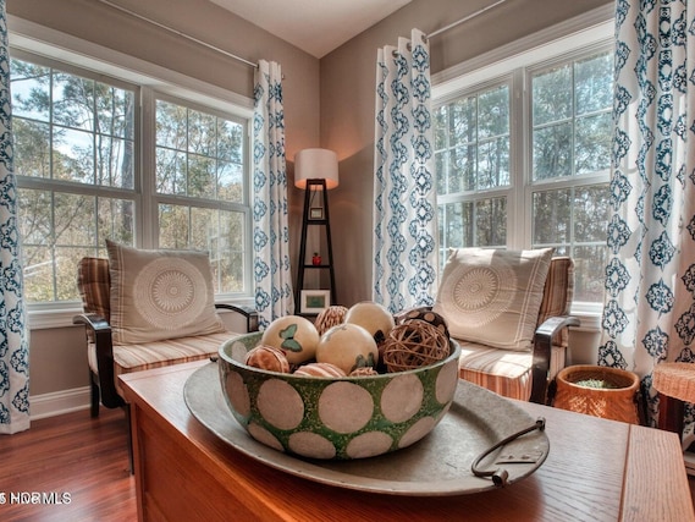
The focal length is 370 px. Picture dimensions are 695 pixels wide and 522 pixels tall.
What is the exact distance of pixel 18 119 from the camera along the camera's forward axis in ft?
7.05

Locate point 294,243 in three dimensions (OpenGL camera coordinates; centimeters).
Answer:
(-47, 15, -336)

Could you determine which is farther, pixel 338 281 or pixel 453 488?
pixel 338 281

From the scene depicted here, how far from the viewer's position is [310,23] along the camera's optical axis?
2980 millimetres

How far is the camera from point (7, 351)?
1.92 meters

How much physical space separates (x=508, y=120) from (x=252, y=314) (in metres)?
2.02

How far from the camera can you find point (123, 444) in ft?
5.96

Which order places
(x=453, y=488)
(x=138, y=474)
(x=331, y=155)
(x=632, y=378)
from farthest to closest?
(x=331, y=155)
(x=632, y=378)
(x=138, y=474)
(x=453, y=488)

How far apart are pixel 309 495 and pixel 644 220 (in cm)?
195

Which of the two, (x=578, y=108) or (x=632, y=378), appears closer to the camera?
(x=632, y=378)

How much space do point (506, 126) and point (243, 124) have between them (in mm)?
2051

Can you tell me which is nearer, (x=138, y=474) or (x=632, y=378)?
(x=138, y=474)

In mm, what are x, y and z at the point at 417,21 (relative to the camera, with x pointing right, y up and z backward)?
(506, 1733, -2701)

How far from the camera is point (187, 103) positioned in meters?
2.80

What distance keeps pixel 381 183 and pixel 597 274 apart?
147 centimetres

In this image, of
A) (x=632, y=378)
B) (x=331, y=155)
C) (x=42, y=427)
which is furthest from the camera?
(x=331, y=155)

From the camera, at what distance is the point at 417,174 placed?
2.53 m

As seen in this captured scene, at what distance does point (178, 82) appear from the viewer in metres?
2.59

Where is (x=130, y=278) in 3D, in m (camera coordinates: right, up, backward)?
(-1.19, -0.09, -2.06)

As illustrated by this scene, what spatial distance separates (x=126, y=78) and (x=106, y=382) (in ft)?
6.46

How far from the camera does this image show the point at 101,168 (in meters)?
2.43

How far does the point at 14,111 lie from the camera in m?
2.13

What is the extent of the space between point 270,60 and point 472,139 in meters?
1.80
